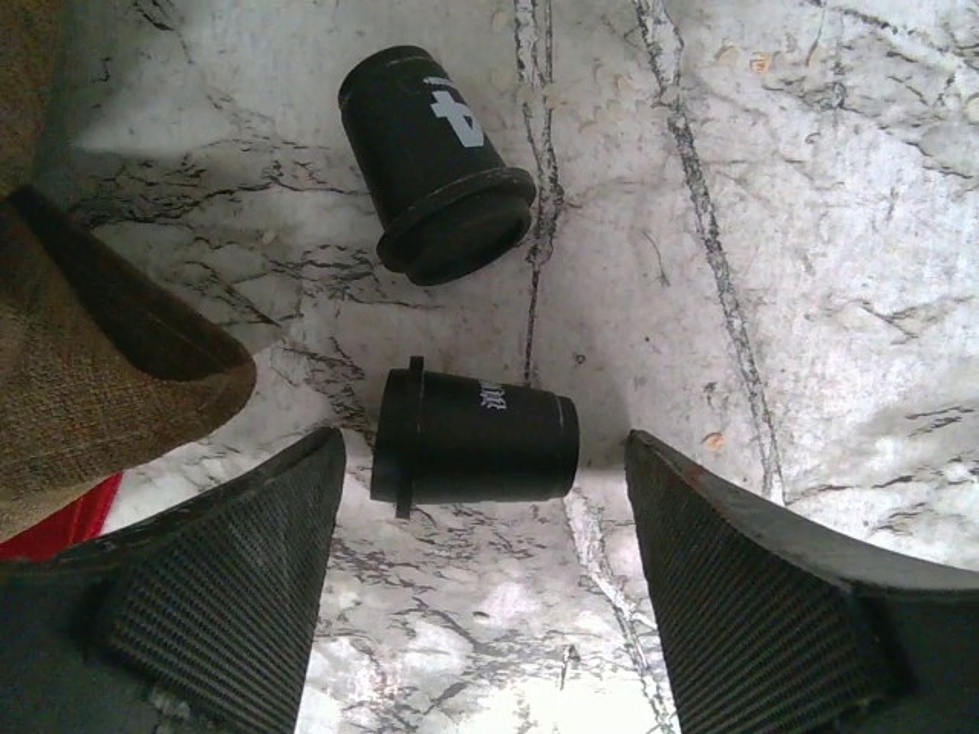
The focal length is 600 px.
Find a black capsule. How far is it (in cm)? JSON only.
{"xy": [478, 438], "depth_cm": 12.5}
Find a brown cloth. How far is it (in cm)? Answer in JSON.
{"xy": [92, 352], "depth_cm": 11.3}
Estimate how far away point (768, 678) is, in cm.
7.2
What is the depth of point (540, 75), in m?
0.141
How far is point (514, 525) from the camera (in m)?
0.157
